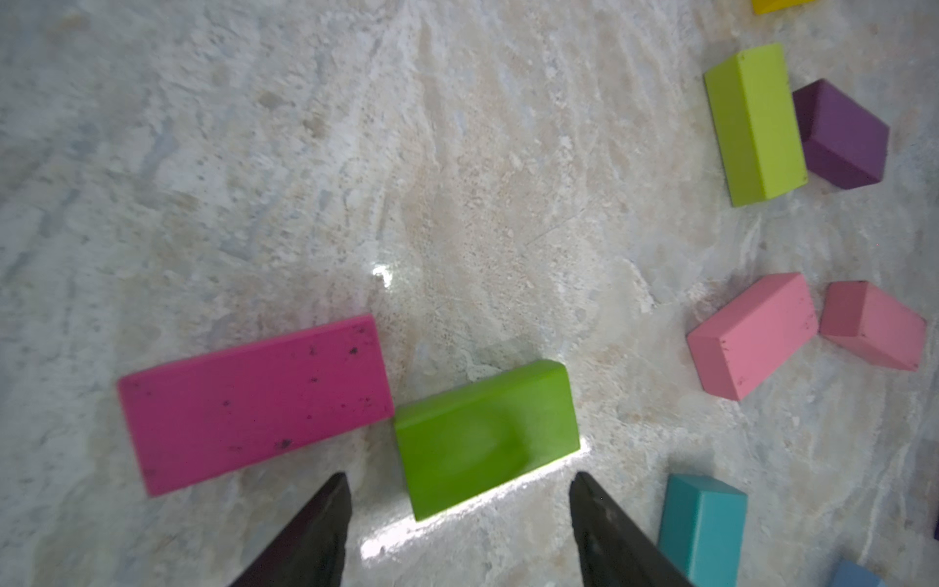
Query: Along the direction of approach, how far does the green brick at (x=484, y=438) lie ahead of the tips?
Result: 1.1 centimeters or so.
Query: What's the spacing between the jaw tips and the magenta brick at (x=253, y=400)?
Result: 6.1 centimeters, roughly.
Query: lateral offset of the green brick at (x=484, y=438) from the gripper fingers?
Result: Probably 0.7 centimeters to the right.
